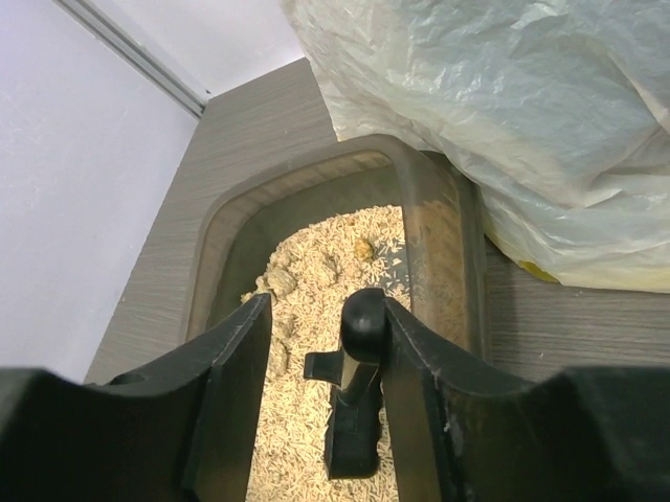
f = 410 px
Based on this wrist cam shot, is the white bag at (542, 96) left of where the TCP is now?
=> no
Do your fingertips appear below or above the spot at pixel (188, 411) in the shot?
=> above
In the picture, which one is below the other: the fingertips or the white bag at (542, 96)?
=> the fingertips
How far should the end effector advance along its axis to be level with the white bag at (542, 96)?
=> about 0.092 m
